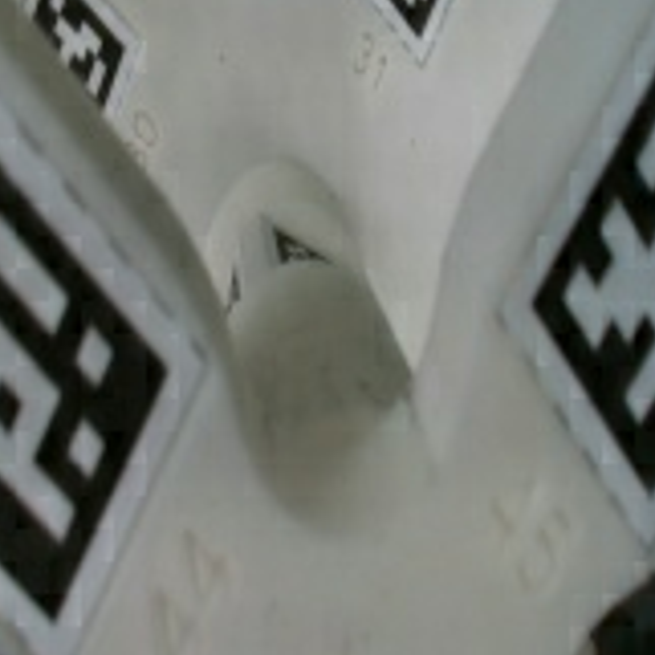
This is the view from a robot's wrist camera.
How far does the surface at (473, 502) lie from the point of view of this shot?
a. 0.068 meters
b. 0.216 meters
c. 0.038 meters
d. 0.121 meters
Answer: a
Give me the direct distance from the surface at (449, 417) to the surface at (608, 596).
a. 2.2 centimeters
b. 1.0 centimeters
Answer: a
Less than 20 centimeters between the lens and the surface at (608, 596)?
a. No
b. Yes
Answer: b
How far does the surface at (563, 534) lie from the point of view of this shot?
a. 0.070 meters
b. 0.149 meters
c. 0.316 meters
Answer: a
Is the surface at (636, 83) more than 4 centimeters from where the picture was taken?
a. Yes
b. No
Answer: a
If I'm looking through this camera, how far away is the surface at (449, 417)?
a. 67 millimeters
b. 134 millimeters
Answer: a
